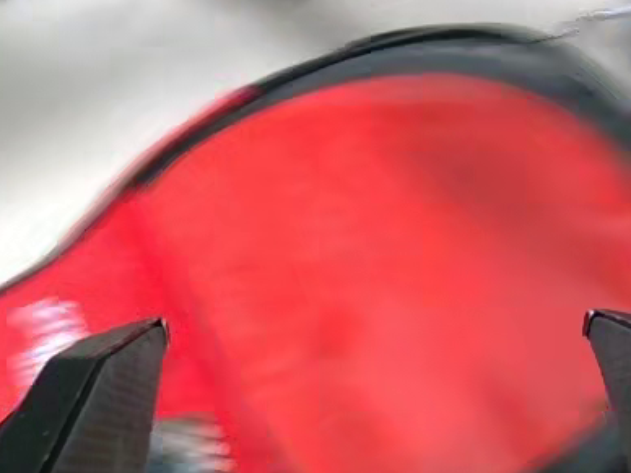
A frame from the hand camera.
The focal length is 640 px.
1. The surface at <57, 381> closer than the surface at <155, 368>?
yes
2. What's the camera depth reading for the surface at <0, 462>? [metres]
0.061
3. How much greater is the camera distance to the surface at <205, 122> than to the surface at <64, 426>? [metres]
0.174
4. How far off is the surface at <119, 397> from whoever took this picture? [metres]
0.080
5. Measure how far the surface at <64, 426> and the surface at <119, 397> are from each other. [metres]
0.015
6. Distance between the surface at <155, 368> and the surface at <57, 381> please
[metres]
0.027
